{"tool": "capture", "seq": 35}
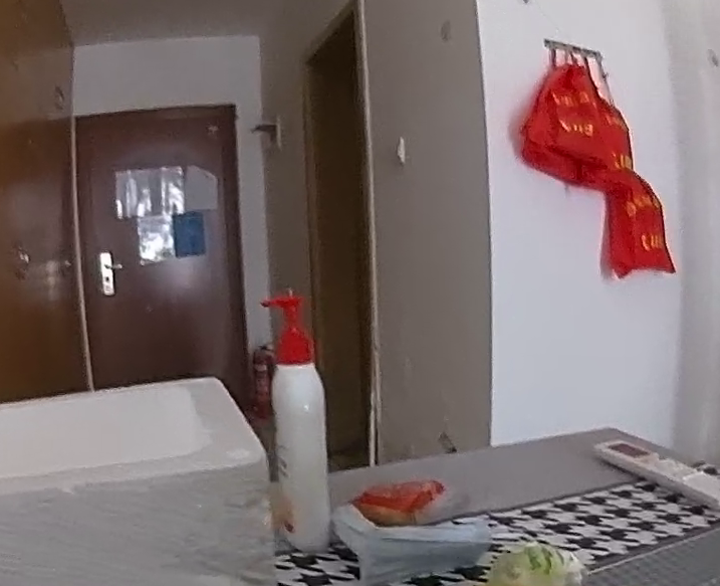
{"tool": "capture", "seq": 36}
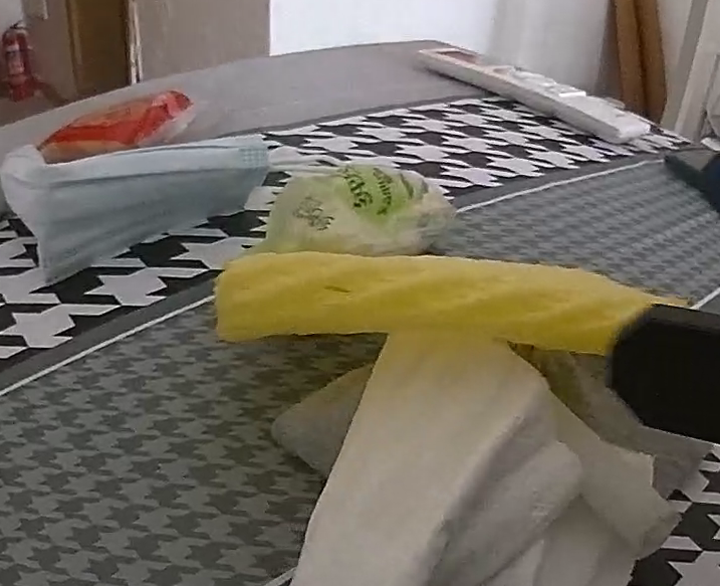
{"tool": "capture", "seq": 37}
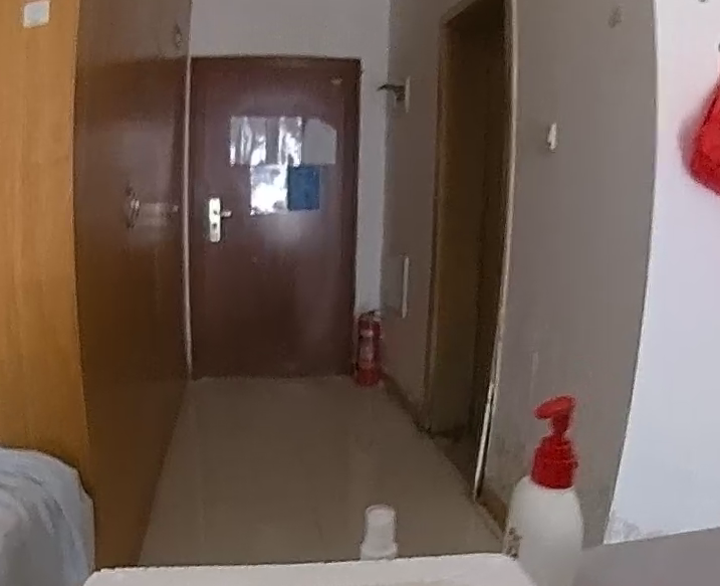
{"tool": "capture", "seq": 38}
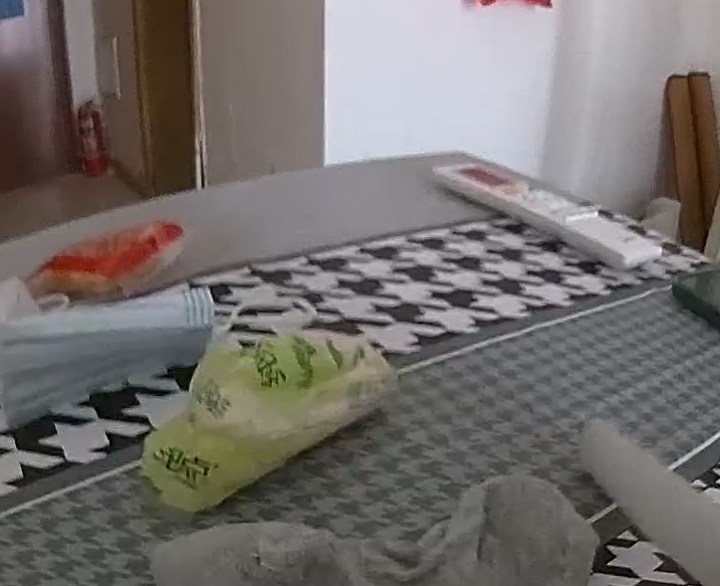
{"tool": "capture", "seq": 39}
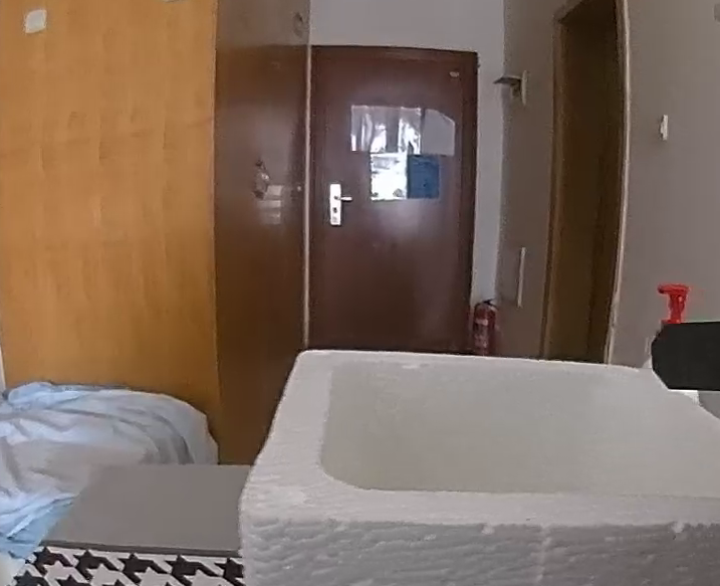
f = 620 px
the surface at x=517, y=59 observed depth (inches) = 136.4
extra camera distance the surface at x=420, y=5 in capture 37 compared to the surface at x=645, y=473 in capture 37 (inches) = 66.6
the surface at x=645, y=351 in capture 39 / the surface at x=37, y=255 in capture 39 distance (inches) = 70.2
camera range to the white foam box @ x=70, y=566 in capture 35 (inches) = 6.8
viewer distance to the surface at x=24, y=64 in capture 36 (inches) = 115.9
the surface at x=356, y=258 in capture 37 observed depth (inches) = 153.3
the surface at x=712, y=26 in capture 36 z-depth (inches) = 45.9
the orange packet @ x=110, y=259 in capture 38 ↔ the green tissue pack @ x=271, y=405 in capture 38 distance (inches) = 7.2
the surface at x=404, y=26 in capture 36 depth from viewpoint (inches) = 59.1
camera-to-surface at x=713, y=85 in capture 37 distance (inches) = 51.6
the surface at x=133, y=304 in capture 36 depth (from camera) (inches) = 7.9
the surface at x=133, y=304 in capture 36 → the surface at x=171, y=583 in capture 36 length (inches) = 4.2
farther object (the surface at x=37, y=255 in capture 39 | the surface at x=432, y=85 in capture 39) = surface at x=432, y=85 in capture 39
